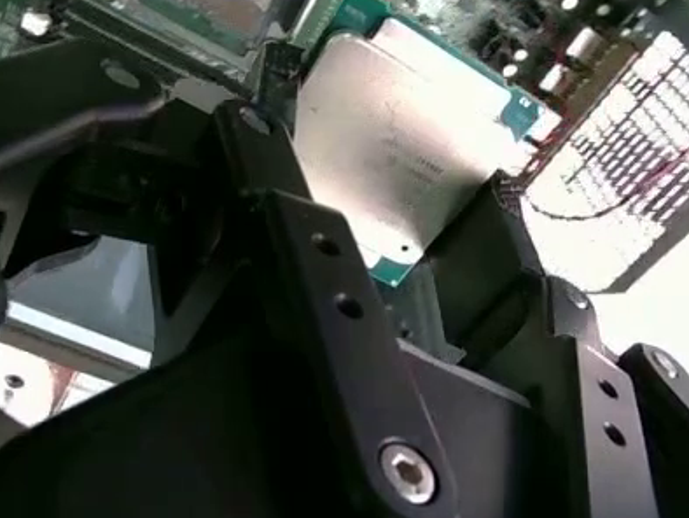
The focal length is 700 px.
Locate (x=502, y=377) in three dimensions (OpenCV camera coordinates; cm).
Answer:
(2.7, 2.0, 12.0)

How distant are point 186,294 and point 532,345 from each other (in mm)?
58

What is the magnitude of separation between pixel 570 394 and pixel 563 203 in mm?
313

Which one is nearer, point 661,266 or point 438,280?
point 438,280

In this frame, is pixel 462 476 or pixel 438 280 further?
pixel 438 280

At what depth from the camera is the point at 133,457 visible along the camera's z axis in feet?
0.21

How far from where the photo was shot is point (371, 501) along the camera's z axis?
63 millimetres

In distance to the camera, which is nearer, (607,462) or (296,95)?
(607,462)

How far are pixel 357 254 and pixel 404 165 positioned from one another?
60mm

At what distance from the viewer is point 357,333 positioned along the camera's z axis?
8.0 cm

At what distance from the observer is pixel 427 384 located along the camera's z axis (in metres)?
0.09

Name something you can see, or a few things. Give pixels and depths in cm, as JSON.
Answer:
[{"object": "cpu", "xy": [406, 139], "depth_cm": 14.6}]

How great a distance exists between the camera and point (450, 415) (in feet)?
0.29

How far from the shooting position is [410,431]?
0.236 feet

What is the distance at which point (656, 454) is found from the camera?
11.6 cm

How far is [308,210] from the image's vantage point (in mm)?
95

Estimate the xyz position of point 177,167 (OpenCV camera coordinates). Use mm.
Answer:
(-26, -14, 108)

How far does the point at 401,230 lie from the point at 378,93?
0.105 ft
